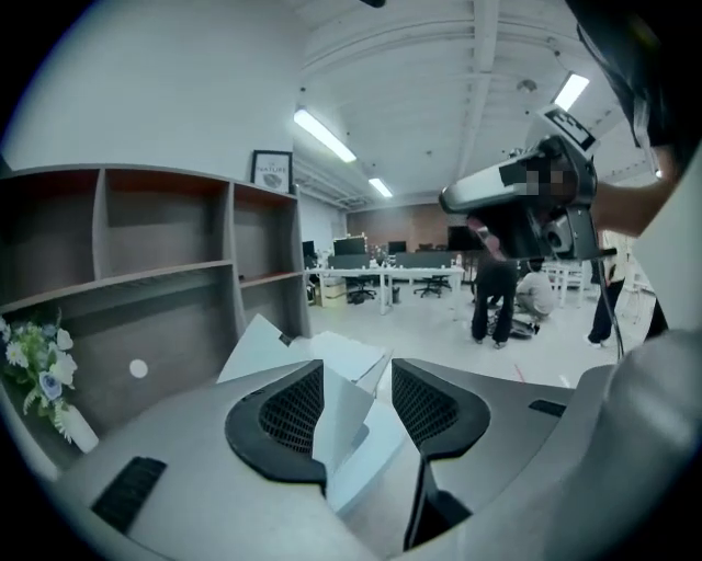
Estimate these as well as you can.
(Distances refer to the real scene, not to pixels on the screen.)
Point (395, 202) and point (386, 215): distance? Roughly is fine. 0.5 meters
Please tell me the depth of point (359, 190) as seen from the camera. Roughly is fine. 4.4 meters
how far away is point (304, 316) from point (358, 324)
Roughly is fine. 2.0 meters
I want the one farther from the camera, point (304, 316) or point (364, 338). point (364, 338)
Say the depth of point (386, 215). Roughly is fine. 5.0 meters
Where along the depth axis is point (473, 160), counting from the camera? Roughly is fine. 2.5 meters
